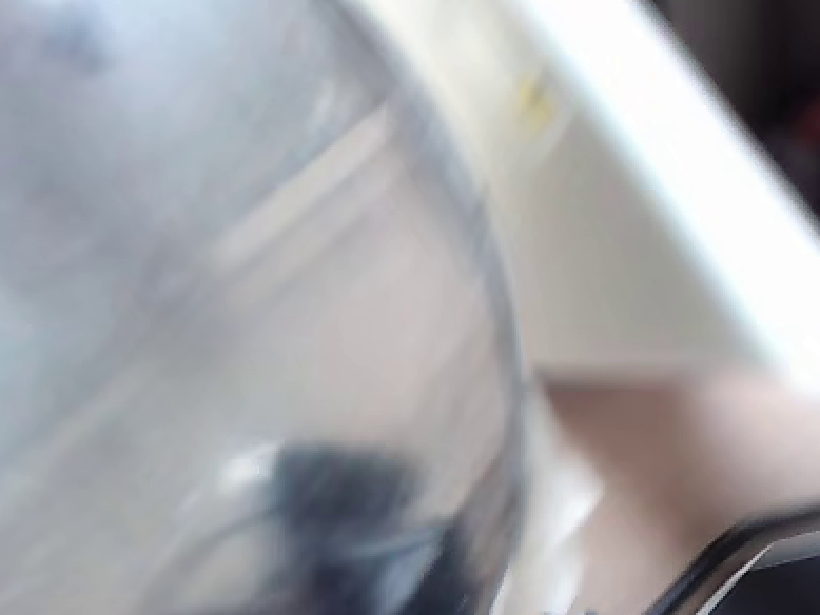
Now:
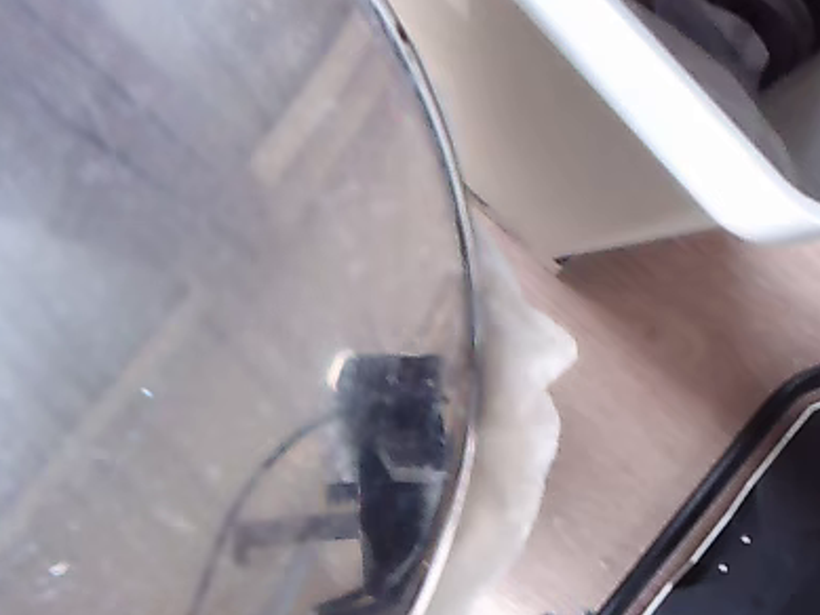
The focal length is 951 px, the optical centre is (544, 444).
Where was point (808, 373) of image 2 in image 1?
[761, 514]
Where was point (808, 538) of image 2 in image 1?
out of view
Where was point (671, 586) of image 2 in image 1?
out of view
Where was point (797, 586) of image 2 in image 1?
out of view
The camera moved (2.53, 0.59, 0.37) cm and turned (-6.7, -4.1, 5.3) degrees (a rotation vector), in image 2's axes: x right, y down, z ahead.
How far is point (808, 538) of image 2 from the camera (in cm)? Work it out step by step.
In image 1: out of view, so can't triangulate
Depth ≈ 77.2 cm
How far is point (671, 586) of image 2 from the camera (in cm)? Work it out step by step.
In image 1: out of view, so can't triangulate
Depth ≈ 80.8 cm
